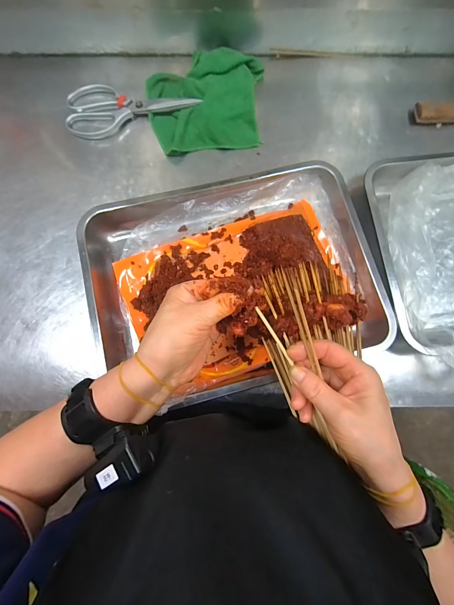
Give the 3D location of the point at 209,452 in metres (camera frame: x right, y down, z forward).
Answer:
(-0.014, 0.120, 0.232)

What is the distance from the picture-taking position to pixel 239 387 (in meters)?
0.359

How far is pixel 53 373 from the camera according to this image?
1.329ft

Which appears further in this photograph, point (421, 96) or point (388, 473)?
point (421, 96)

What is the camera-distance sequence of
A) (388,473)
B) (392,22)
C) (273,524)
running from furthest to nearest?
(392,22)
(388,473)
(273,524)

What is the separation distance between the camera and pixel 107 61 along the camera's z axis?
50.8 cm

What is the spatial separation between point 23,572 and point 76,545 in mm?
27

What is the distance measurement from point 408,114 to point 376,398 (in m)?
0.505

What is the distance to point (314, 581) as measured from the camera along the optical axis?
165 mm

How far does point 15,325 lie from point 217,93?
1.600ft

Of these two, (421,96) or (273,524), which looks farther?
(421,96)

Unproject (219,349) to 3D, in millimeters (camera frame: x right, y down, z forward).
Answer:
(-10, 66, 407)

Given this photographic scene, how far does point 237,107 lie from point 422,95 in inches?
12.50

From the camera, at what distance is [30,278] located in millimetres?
431

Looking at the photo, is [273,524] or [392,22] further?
[392,22]

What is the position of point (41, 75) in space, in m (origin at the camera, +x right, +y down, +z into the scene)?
(-0.323, -0.396, 0.482)

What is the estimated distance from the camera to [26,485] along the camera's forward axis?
24.2cm

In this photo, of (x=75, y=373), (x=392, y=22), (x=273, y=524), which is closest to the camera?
(x=273, y=524)

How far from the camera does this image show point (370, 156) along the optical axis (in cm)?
47.2

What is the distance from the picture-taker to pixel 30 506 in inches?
9.87

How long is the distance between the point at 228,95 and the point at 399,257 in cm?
38.3

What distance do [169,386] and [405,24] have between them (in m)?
0.668

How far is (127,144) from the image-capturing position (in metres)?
0.465
